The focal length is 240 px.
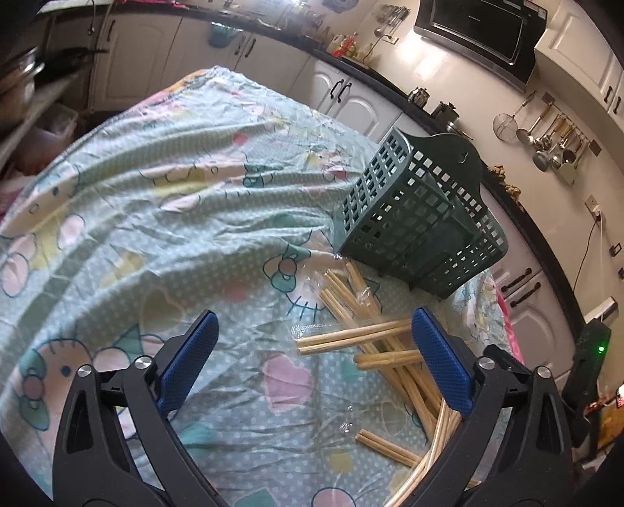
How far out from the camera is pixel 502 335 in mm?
333

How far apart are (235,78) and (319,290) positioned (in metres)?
0.511

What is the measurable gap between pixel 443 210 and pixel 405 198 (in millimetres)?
39

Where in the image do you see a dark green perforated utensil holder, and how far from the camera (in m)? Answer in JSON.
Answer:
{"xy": [413, 218], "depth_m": 0.195}

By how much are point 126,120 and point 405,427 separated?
16.57 inches

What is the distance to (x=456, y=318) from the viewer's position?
27.4 cm

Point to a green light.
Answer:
[601, 349]

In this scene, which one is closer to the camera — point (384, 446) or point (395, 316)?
point (384, 446)

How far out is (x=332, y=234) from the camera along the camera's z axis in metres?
0.245

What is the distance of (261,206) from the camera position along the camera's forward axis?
0.723 ft

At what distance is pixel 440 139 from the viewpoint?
8.09 inches

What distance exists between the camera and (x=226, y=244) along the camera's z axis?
0.525 ft

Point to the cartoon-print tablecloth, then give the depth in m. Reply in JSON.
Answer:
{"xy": [176, 195], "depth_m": 0.174}

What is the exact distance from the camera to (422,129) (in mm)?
763

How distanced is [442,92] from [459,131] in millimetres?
474

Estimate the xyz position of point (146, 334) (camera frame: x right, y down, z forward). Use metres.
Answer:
(-0.093, 0.048, 0.106)

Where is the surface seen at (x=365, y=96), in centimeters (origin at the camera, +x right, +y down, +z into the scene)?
(24.8, -70.6, 93.5)

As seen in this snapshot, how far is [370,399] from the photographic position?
0.485 ft

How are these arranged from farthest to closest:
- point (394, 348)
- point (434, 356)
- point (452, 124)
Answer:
point (452, 124) > point (394, 348) > point (434, 356)

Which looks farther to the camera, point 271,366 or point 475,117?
point 475,117
